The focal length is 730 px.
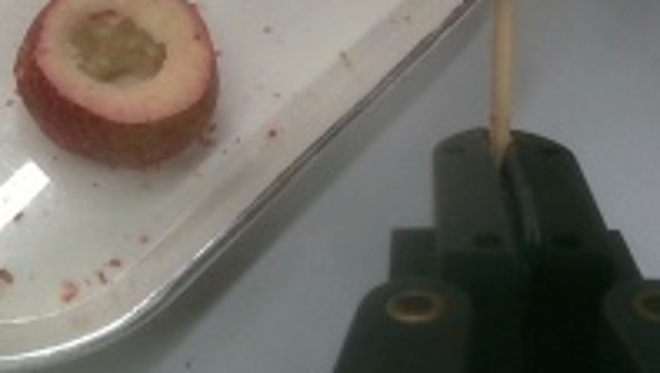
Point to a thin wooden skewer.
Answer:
(498, 61)

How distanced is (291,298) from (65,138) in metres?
0.047

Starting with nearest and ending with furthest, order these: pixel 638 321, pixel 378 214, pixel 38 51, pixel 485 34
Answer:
pixel 638 321 < pixel 38 51 < pixel 378 214 < pixel 485 34

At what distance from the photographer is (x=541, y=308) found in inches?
3.10

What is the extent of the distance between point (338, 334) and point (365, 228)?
2.2cm

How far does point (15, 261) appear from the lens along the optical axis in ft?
0.393

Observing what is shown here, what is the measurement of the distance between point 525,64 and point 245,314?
9.2cm

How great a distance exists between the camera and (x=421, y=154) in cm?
15.4

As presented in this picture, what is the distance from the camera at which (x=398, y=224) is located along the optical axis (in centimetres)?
14.6

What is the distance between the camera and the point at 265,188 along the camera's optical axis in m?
0.128

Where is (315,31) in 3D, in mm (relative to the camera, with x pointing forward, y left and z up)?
(152, 3, 33)

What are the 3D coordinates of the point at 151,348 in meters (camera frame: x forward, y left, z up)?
(0.124, 0.028, -0.026)

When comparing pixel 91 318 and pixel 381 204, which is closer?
pixel 91 318

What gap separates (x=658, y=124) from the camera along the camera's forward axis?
18.2 centimetres

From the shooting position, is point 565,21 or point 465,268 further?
point 565,21

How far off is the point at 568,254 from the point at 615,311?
11mm

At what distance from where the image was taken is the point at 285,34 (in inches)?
5.87

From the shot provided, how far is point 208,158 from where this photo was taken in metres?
0.135
